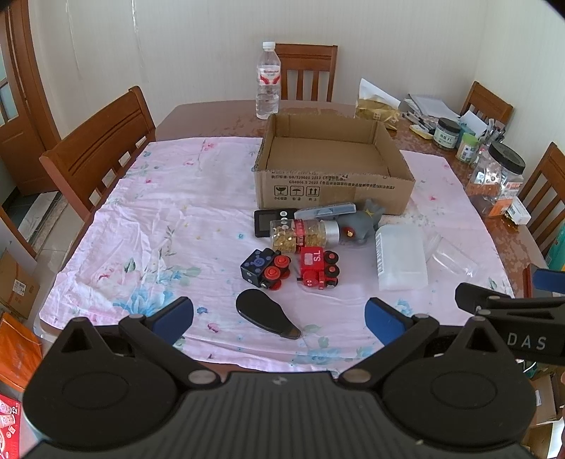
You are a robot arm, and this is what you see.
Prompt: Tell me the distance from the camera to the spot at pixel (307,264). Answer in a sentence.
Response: Measured from the camera, the spot at pixel (307,264) is 32.4 centimetres away.

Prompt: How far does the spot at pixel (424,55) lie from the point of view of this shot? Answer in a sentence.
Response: The spot at pixel (424,55) has a depth from the camera of 106.6 centimetres.

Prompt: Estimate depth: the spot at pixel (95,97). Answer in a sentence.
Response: Along the camera's viewing axis, the spot at pixel (95,97) is 124.8 centimetres out.

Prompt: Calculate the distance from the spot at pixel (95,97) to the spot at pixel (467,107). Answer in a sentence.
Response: The segment joining the spot at pixel (95,97) and the spot at pixel (467,107) has a length of 239.0 centimetres.

